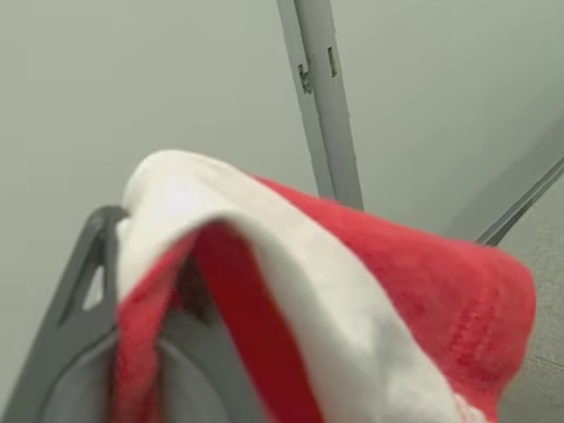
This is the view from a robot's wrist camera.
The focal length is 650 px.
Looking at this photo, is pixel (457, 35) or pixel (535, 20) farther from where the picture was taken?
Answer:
From the camera's viewpoint, the farther of pixel (457, 35) and pixel (535, 20) is pixel (535, 20).
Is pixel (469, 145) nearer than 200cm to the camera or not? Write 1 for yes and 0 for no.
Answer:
1
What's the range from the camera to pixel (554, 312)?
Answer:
Seen from the camera, pixel (554, 312) lies at a depth of 57.6cm.
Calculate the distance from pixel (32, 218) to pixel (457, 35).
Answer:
Pixel (457, 35) lies at a distance from pixel (32, 218) of about 70.1cm.
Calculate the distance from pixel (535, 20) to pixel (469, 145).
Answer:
Between pixel (535, 20) and pixel (469, 145), the distance is 26.2cm.
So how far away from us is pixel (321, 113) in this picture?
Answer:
From the lens, pixel (321, 113) is about 81.4cm away.
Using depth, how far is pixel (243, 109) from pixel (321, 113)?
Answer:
The distance from pixel (243, 109) to pixel (321, 113) is 14.0cm.
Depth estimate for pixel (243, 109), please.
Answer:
The camera sees pixel (243, 109) at a depth of 70.5cm.
